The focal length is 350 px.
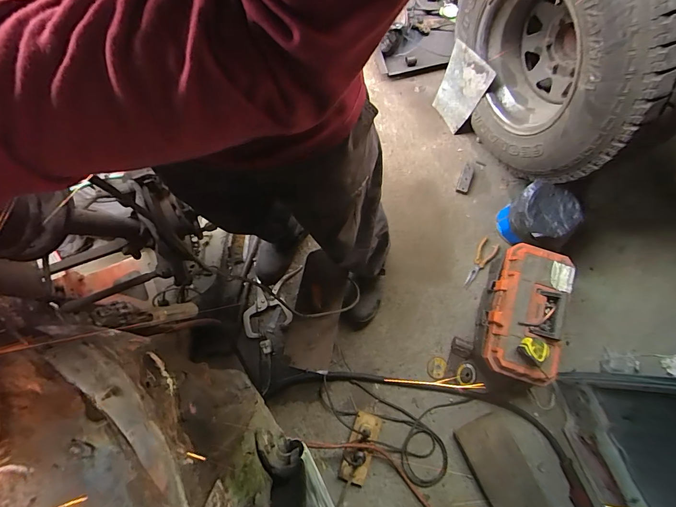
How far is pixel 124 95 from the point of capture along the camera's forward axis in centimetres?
15.9

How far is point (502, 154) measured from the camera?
1251mm

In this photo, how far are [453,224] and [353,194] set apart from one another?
2.586 ft

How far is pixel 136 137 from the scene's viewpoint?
0.166m

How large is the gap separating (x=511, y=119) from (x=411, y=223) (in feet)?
1.518

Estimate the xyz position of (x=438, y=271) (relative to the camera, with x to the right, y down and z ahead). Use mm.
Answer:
(356, 65, 1253)

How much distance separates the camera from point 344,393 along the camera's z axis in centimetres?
116.0

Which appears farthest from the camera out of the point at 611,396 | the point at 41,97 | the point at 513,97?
the point at 513,97

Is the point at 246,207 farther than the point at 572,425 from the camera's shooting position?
No

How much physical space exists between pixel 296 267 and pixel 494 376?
0.772 meters

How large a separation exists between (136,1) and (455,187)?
4.175ft

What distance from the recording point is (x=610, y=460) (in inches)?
40.61

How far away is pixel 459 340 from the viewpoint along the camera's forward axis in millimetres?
1164

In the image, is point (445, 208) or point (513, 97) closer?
point (513, 97)

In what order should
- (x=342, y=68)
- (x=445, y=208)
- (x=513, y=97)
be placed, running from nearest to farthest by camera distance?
1. (x=342, y=68)
2. (x=513, y=97)
3. (x=445, y=208)

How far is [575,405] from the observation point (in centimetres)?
111.8

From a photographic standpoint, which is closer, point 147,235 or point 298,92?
point 298,92

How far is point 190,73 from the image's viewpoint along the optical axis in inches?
6.42

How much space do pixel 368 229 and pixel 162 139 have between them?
623 mm

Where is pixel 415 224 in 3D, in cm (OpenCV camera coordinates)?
(28.9, -10.6, 131.3)

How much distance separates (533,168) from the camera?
1.127m

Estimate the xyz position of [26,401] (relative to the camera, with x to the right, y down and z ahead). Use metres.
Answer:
(-0.234, 0.112, 0.266)

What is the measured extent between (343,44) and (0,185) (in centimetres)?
18.1
